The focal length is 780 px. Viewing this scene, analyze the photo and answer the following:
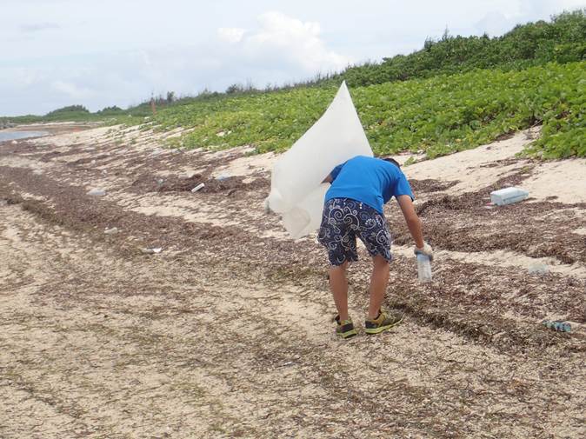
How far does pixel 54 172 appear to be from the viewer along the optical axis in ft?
73.3

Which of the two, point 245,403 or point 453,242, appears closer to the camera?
point 245,403

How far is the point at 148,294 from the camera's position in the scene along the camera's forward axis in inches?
316

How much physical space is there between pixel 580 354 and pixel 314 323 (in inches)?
87.2

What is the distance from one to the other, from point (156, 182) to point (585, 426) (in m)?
12.5

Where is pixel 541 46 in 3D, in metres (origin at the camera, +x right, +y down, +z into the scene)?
(6.40, -4.46, 20.05)

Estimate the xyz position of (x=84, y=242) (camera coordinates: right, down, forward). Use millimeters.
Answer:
(-3071, 333, 11477)

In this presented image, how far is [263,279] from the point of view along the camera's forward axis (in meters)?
7.87

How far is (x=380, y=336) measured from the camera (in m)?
5.54

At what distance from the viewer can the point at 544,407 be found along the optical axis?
4.06 meters

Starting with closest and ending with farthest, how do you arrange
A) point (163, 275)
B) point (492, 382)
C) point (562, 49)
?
point (492, 382) → point (163, 275) → point (562, 49)

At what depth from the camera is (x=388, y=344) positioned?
5363 millimetres

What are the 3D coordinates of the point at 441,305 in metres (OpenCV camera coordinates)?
(1.13, 0.65, 5.91)

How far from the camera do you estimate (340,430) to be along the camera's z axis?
13.6 ft

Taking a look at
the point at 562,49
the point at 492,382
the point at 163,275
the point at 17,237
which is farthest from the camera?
the point at 562,49

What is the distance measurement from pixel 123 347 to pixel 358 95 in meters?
14.6

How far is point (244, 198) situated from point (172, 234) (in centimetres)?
168

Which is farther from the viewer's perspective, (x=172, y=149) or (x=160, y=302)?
(x=172, y=149)

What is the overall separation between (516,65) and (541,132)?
347 inches

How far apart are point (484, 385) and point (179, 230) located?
22.7ft

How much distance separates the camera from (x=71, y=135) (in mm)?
38062

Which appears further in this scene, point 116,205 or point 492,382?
point 116,205

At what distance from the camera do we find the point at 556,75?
13.5 meters
